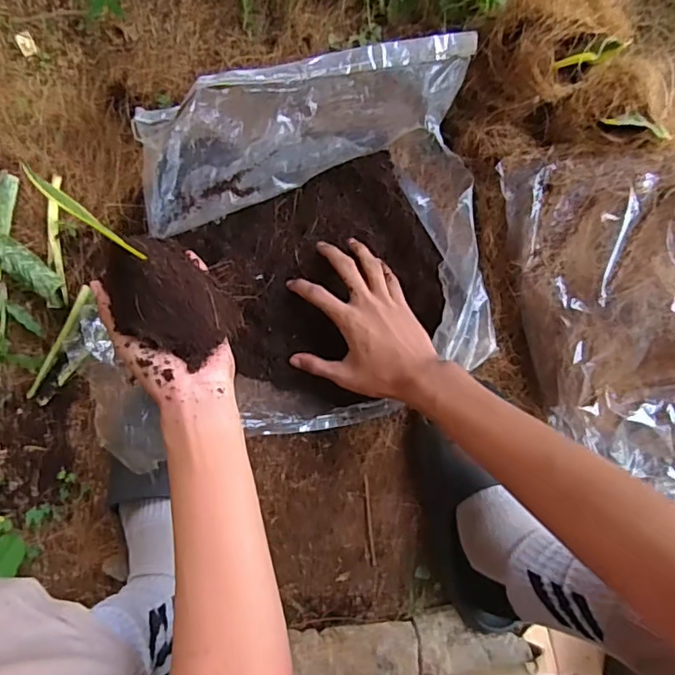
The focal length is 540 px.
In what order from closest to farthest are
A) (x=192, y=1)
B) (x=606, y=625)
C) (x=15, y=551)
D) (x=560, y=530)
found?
(x=560, y=530) < (x=606, y=625) < (x=15, y=551) < (x=192, y=1)

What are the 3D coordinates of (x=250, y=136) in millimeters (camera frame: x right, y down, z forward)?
(-96, -212, 586)

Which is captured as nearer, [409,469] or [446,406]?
[446,406]

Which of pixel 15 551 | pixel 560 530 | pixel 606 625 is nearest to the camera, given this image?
pixel 560 530

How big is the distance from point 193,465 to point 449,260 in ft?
1.134

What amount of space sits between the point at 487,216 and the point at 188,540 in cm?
46.0

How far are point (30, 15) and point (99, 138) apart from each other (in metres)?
0.145

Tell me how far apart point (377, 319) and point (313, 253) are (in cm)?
10.9

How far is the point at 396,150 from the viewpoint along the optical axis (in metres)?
0.624

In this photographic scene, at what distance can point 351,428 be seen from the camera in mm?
599

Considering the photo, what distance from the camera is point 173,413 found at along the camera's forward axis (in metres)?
0.392

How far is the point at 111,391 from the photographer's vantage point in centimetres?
52.2

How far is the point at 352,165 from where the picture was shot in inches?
22.74

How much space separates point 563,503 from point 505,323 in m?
0.274

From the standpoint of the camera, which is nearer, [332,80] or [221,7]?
[332,80]

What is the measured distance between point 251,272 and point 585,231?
34.5 centimetres

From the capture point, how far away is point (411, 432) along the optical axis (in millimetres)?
613

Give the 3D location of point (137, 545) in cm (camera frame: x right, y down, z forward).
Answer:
(-19.4, 20.1, 49.1)

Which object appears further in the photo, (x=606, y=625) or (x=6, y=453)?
(x=6, y=453)

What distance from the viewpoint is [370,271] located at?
22.09 inches

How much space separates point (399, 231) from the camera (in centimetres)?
60.3

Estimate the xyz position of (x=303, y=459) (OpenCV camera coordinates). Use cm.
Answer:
(-4.0, 13.8, 59.2)

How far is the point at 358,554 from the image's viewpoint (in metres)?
0.599
